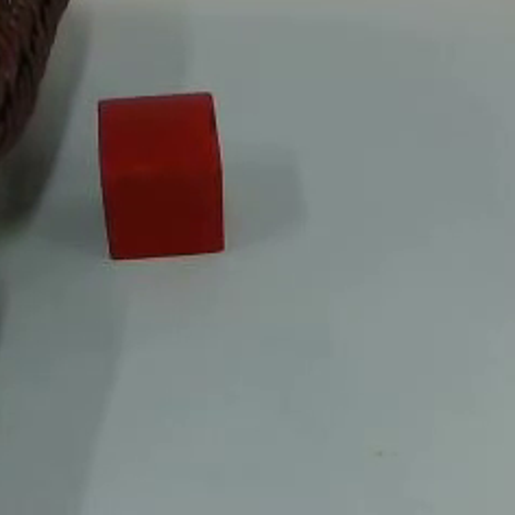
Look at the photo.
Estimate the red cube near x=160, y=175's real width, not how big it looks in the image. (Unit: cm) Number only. 4.9
